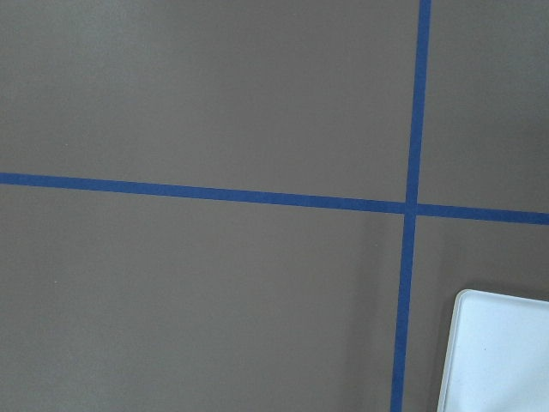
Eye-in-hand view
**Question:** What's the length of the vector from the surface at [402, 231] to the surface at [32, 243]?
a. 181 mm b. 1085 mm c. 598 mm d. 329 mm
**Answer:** d. 329 mm

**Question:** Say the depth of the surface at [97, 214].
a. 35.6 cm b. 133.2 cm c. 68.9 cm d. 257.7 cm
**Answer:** a. 35.6 cm

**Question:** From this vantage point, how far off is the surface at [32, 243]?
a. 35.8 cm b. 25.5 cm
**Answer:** a. 35.8 cm

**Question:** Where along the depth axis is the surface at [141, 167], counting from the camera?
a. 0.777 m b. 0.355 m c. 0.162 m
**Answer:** b. 0.355 m

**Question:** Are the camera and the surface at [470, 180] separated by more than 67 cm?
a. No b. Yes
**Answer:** a. No

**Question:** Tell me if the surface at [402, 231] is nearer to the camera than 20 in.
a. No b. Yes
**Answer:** b. Yes

